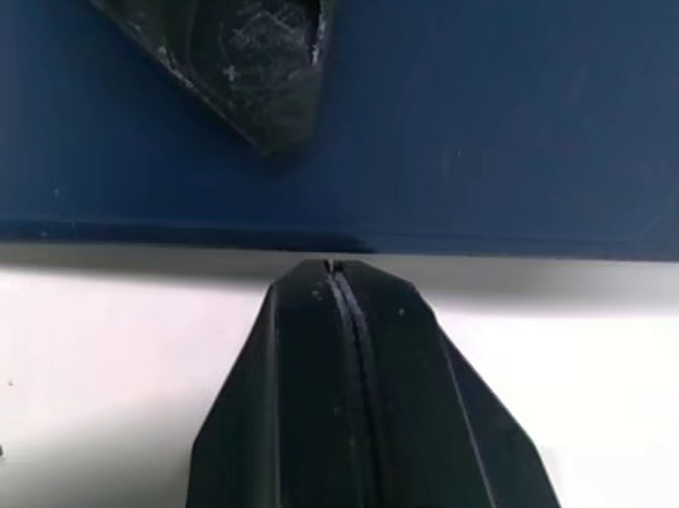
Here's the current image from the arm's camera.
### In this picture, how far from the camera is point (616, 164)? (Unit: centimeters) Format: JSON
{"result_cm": 11.4}

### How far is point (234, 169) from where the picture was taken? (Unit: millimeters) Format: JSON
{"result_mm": 90}

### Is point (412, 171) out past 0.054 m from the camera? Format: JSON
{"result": true}

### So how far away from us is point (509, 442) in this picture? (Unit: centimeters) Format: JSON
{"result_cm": 6.9}

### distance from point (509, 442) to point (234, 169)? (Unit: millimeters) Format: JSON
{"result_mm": 45}

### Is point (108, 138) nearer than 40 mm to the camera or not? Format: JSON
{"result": false}

